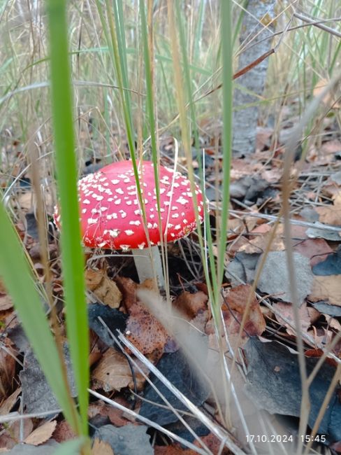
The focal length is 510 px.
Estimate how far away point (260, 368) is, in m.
0.348
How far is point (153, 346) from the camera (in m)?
0.378
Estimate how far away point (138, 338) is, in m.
0.382
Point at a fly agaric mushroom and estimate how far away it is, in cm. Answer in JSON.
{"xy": [126, 212], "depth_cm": 37.5}
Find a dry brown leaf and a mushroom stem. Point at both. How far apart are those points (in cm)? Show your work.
Dry brown leaf: at (237, 313), depth ≈ 39.6 cm
Mushroom stem: at (149, 264), depth ≈ 44.7 cm
Gap across the image ≈ 7.9 cm
Depth gap = 44.7 - 39.6 = 5.1 cm
Total distance = √(gap across the image² + depth gap²) = √(7.9² + 5.1²) = 9.4 cm
